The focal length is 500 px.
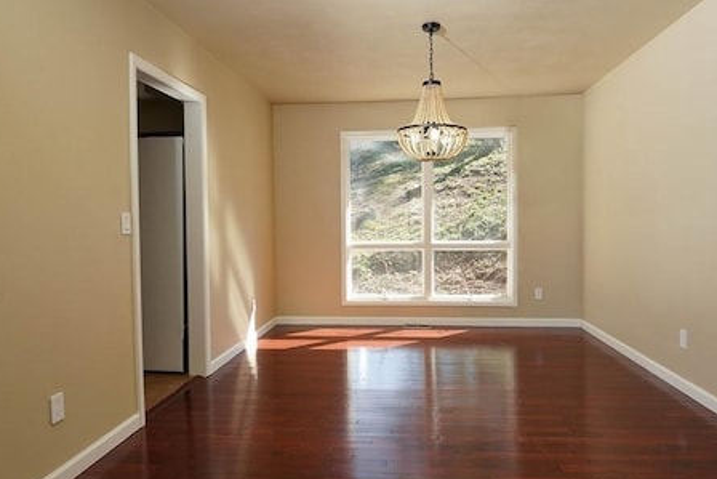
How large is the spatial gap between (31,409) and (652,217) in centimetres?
394

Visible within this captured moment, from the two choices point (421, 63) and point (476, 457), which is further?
point (421, 63)

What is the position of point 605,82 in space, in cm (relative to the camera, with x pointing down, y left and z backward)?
(-143, -226, -446)

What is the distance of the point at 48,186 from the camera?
2.16m

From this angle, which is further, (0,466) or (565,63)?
(565,63)

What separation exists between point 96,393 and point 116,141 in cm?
128

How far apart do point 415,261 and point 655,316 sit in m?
2.49

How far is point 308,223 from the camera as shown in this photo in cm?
560

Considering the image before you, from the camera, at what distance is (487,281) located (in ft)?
17.8

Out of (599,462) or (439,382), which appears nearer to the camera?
(599,462)

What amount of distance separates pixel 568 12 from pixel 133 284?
3.06 metres

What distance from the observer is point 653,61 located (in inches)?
139

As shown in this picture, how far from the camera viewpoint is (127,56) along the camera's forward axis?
2.74 meters

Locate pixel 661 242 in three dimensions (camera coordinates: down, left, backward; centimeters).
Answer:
(2, -218, -350)

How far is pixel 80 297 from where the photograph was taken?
7.77 feet

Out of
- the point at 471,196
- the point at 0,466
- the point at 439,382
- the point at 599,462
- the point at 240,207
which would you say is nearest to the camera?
the point at 0,466

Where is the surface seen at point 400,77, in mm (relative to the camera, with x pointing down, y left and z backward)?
(-1455, -387, -4462)

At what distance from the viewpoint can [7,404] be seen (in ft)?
6.41

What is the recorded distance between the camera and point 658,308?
3.57 metres

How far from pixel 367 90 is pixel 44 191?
3.39 meters

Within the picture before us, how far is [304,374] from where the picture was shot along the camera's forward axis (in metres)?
3.80

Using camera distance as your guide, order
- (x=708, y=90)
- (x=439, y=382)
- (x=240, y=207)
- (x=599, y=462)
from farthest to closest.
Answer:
(x=240, y=207), (x=439, y=382), (x=708, y=90), (x=599, y=462)

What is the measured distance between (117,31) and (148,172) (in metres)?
1.30
